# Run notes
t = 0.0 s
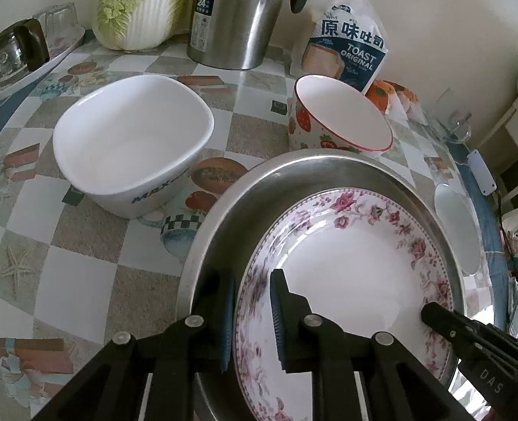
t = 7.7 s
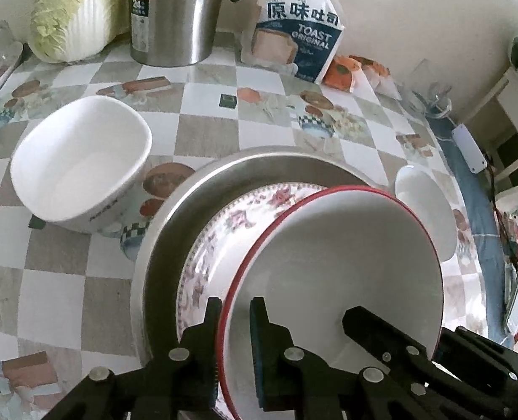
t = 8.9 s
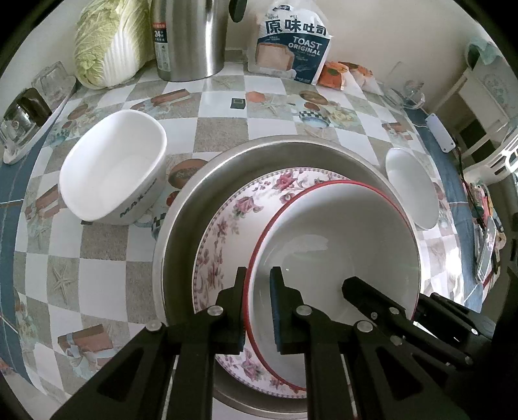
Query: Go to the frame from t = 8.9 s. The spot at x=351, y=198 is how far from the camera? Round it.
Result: It's 11 cm away.
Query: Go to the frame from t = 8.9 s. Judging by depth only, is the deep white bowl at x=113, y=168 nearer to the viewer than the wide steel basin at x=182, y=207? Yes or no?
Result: No
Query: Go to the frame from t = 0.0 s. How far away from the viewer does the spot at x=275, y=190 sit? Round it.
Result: Approximately 14 cm.
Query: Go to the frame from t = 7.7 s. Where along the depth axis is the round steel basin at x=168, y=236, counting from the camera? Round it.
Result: I'd say 14 cm.
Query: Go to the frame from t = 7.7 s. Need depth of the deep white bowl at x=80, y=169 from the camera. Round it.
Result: Roughly 21 cm from the viewpoint.
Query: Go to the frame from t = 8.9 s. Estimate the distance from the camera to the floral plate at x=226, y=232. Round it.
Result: The depth is 14 cm.
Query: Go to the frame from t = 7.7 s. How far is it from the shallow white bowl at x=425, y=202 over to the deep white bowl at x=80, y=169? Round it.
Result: I get 38 cm.
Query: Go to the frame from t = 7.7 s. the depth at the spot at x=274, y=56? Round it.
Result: Roughly 33 cm.
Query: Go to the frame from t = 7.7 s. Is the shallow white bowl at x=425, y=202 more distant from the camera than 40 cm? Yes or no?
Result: No
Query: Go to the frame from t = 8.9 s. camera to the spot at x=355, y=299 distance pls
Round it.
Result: Estimated at 12 cm.
